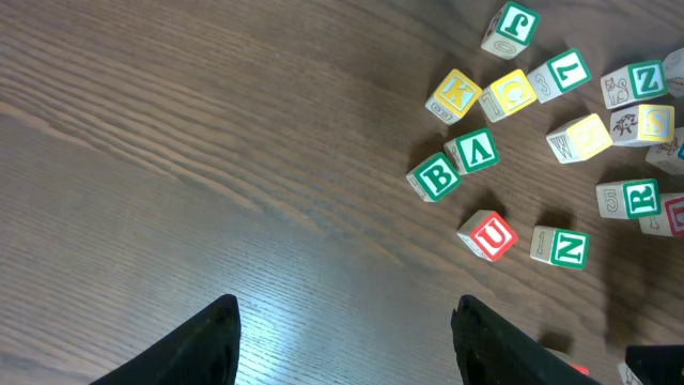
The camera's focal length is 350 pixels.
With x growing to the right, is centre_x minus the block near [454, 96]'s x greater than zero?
no
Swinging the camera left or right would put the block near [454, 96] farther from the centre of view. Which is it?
left
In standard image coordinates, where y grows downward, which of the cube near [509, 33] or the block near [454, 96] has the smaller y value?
the cube
